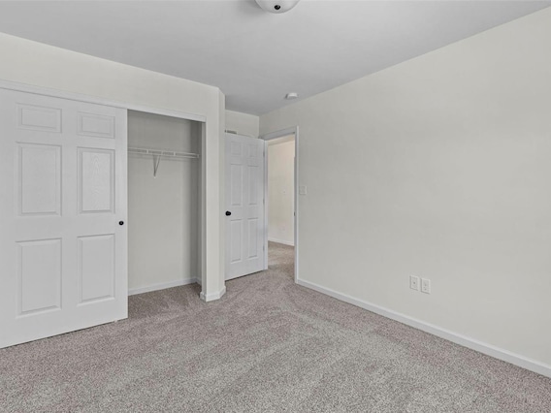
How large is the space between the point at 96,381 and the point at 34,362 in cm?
61

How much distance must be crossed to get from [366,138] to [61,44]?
9.27ft

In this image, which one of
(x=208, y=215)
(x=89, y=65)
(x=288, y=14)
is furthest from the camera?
(x=208, y=215)

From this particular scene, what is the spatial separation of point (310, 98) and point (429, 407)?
322 centimetres

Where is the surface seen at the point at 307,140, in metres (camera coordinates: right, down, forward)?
(0.40, -0.84, 3.83)

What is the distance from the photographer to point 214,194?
3.39 m

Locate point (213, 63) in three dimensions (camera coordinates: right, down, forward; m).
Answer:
(-0.57, -1.32, 2.78)

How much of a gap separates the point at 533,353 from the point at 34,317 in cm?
372

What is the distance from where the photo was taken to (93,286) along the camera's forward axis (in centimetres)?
269

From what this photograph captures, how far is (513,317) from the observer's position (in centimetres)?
219

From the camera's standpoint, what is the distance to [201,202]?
11.3ft

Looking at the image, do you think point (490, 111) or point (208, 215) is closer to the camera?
point (490, 111)

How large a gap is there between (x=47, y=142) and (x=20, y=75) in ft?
1.75

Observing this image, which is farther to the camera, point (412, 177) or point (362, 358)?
point (412, 177)

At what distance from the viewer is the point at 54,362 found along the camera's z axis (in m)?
2.12

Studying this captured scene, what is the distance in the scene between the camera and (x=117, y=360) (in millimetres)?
2148

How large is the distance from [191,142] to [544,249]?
3.64 m

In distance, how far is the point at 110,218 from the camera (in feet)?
9.07

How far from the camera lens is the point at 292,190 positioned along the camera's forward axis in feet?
23.1

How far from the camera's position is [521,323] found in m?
2.16

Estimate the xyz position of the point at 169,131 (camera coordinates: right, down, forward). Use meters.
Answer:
(-1.33, -0.94, 3.76)

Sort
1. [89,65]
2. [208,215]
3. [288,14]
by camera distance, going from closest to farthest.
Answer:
[288,14], [89,65], [208,215]

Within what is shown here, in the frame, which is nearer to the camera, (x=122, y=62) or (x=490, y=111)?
(x=490, y=111)
